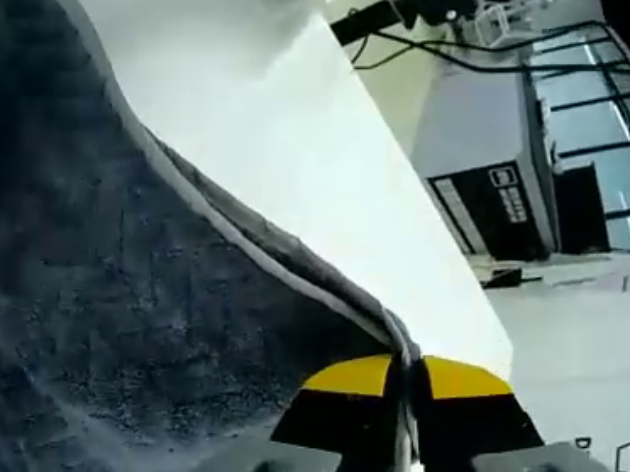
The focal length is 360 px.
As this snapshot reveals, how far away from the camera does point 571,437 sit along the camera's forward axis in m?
1.589

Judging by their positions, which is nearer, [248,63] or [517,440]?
[517,440]

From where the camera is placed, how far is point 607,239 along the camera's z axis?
2.277m

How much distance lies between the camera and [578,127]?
133.92 inches

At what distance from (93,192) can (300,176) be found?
16.9 centimetres

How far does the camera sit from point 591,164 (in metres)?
2.913

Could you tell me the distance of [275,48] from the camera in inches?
10.52

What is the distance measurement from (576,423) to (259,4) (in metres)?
2.579

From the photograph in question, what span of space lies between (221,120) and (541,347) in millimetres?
2417

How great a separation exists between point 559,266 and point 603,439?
124.2 centimetres

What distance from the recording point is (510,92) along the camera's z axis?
1.991 metres

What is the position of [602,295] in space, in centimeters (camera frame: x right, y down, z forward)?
(184.8, 46.4, 179.0)

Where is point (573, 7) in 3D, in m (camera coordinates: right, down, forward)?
(3.888, -3.615, 3.663)

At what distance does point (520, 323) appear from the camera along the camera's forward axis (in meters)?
2.105

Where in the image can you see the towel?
(58, 279)

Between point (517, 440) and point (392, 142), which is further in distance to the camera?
point (392, 142)

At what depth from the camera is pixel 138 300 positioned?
0.477 ft

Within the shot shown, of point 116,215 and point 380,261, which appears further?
point 380,261
